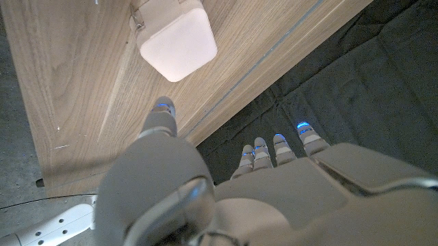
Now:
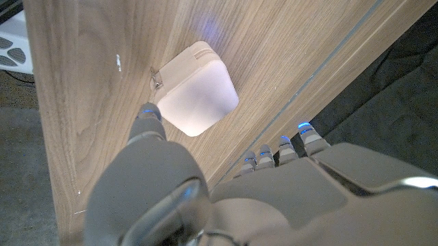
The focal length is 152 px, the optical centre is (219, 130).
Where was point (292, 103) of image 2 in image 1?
[266, 58]
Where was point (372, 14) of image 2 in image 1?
out of view
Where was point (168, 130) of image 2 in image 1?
[147, 74]
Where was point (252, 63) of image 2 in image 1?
[233, 12]
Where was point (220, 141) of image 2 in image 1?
[197, 88]
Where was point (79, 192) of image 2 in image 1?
[58, 128]
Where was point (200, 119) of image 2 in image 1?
[180, 66]
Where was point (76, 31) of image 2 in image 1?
out of view
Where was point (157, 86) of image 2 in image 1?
[138, 27]
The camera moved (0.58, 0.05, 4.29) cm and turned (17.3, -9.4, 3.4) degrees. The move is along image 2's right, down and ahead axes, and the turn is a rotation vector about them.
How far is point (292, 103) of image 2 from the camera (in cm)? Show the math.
Match in image 1: (266, 58)
Lens distortion: small, but non-square pixels can throw off triangulation
Depth ≈ 45.2 cm
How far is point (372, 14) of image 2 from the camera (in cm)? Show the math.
Match in image 1: out of view, so can't triangulate
Depth ≈ 34.1 cm
